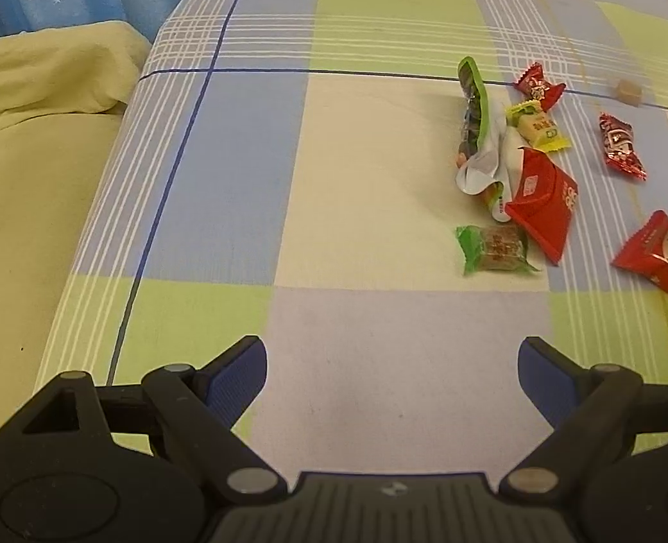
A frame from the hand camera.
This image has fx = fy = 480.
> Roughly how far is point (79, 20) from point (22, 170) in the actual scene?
That's roughly 34.4 cm.
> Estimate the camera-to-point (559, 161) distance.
I'd say 28.6 cm.
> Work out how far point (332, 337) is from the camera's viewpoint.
Maybe 23.2 cm.
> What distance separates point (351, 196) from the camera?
Roughly 27.3 cm from the viewpoint.
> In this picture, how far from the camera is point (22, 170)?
I'd estimate 74.4 cm.
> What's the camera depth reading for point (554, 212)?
Depth: 24.0 cm.
